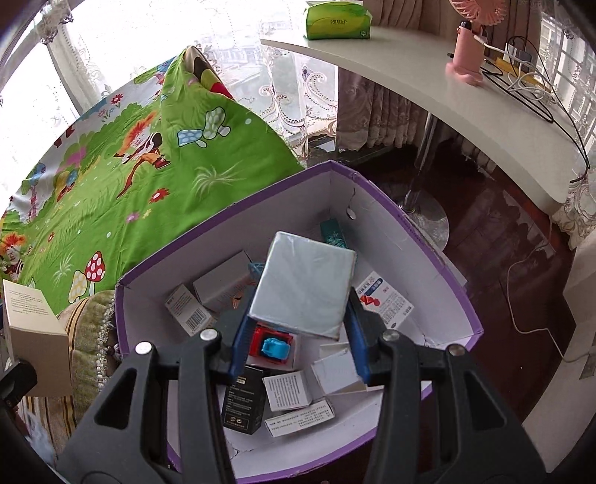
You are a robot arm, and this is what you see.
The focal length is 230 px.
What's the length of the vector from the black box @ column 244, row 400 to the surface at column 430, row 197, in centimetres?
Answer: Approx. 106.6 cm.
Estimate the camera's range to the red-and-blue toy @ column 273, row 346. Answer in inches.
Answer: Approx. 7.5 in.
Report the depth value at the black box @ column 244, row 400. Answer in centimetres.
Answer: Approx. 19.1 cm.
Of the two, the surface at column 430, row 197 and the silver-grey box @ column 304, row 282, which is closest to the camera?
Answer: The silver-grey box @ column 304, row 282.
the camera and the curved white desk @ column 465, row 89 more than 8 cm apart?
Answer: Yes.
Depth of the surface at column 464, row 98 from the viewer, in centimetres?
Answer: Approx. 17.7 cm.
